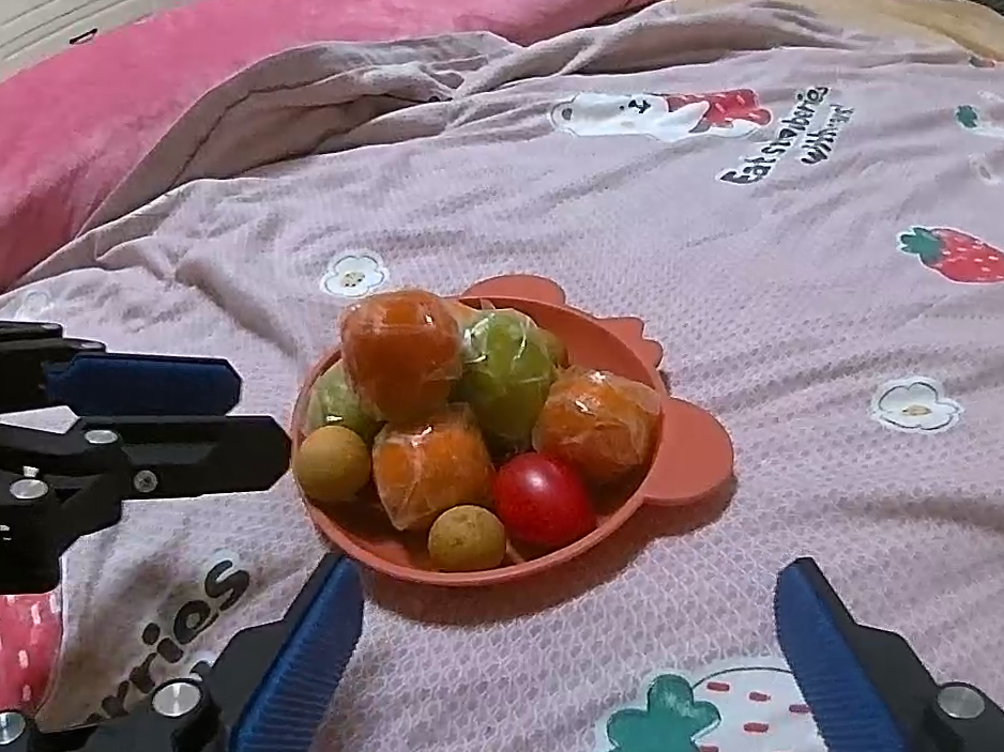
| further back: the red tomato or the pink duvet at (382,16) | the pink duvet |
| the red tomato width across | 0.028 m |
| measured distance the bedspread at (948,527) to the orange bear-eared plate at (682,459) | 0.092 m |
